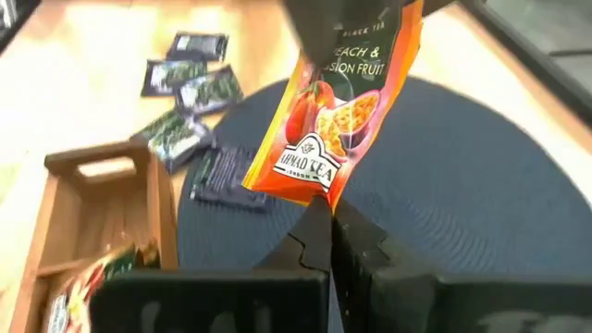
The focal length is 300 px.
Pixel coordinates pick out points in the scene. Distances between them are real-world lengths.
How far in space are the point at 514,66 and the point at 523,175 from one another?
22.1cm

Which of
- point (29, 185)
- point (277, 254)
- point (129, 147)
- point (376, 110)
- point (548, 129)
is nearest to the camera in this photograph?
point (277, 254)

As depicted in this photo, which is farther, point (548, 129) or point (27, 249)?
point (548, 129)

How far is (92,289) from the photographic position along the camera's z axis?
0.165 m

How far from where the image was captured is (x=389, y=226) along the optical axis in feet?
0.872

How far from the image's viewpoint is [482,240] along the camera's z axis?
0.859 ft

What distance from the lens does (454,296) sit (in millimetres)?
35

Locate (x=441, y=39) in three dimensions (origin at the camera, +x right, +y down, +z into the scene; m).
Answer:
(0.233, -0.203, 0.477)

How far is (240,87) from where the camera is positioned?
0.366 metres

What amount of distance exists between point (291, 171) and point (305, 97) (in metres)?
0.033

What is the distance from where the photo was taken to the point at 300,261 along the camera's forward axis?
6.2cm

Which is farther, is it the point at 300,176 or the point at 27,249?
the point at 27,249

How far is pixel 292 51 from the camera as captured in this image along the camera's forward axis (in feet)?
1.408

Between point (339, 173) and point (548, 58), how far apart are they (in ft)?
1.595

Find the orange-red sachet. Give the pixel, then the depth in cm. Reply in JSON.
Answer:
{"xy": [338, 110], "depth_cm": 11.9}

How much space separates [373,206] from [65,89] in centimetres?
37.5

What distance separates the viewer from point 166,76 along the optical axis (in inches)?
14.71

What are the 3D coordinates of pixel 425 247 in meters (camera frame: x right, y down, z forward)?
(0.110, 0.069, 0.255)
